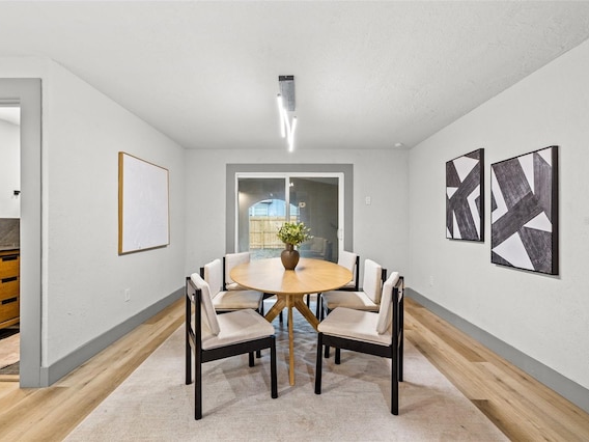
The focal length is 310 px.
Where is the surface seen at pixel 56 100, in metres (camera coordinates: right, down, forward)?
(-1.82, -0.92, 2.35)

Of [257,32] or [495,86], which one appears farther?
[495,86]

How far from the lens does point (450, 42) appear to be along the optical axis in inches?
80.7

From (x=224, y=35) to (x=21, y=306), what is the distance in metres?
2.39

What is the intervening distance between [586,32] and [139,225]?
414cm

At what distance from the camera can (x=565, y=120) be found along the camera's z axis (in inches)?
87.7

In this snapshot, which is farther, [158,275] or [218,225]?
[218,225]

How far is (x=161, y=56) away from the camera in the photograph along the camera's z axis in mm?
2226

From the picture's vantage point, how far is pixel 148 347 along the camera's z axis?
2964mm

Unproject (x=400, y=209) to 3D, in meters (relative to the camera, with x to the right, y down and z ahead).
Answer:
(1.73, -0.19, 5.11)

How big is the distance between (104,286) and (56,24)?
84.0 inches

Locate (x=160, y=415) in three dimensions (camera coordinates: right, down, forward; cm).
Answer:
(-86, 124, 197)

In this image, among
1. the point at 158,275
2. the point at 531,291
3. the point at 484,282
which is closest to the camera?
the point at 531,291

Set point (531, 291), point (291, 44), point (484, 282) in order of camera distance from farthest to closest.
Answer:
point (484, 282)
point (531, 291)
point (291, 44)

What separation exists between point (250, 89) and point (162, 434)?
2622 millimetres

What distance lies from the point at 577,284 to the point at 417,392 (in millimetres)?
1313

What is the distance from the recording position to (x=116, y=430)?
1835mm

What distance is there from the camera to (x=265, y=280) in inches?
100

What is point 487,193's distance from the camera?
306cm

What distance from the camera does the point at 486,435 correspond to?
1.84 meters

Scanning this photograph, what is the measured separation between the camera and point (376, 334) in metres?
2.07

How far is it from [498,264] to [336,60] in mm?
2280
